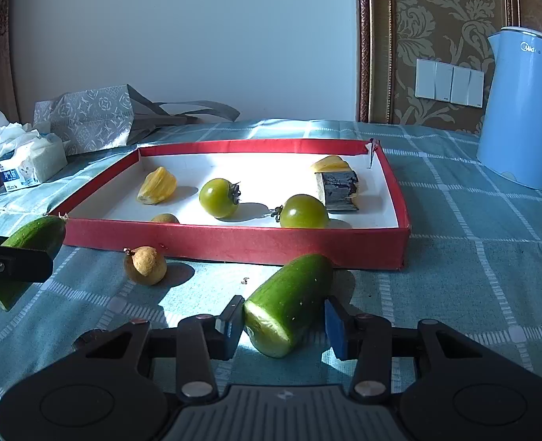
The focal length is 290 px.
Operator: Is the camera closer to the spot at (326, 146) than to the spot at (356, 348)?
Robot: no
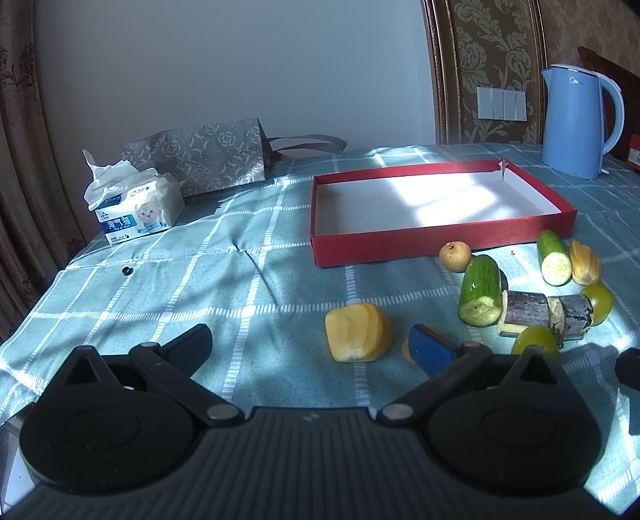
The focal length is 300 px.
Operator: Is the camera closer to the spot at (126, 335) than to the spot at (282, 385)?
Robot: no
